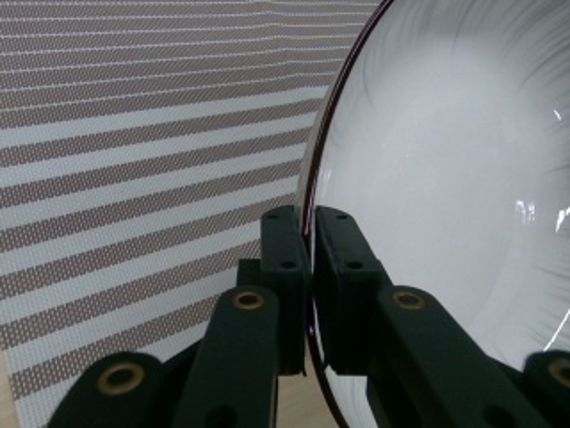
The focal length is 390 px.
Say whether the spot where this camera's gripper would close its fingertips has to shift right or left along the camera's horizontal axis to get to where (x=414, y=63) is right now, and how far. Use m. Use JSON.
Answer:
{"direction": "right", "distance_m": 0.041}

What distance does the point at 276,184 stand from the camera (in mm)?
265

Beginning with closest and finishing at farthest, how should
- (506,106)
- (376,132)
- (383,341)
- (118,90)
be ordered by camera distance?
1. (383,341)
2. (376,132)
3. (506,106)
4. (118,90)

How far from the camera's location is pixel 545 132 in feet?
0.591

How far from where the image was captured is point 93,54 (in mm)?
247

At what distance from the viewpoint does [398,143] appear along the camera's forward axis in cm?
15.2

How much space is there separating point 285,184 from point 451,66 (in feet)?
0.448

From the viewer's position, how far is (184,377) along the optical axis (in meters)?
0.066

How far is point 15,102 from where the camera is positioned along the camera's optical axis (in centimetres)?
21.5

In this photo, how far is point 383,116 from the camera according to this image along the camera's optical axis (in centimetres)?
14.3

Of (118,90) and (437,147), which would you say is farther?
(118,90)

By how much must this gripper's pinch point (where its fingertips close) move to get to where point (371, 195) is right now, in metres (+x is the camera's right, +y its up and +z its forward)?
(0.026, 0.015, 0.034)

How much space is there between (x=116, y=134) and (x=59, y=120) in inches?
1.25

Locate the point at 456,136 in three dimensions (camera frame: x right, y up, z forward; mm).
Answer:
(73, 33, 166)

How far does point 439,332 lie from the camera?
0.063 metres

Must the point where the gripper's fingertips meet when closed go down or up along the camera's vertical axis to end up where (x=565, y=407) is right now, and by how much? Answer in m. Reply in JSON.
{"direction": "down", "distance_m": 0.019}

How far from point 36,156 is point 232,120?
123 mm

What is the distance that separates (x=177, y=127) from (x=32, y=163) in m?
0.086

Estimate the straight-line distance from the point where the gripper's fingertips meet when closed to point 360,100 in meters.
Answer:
0.053

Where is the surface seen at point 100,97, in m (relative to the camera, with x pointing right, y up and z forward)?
(-0.115, 0.073, 0.238)

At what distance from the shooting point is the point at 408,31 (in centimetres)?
13.2

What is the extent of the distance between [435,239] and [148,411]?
14.3 centimetres

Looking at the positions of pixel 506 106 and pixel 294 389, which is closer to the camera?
pixel 506 106

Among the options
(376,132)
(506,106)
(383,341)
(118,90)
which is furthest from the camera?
(118,90)

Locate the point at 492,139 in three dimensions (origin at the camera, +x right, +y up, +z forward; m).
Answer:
(0.092, 0.033, 0.174)

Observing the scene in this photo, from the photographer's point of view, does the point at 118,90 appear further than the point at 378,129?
Yes
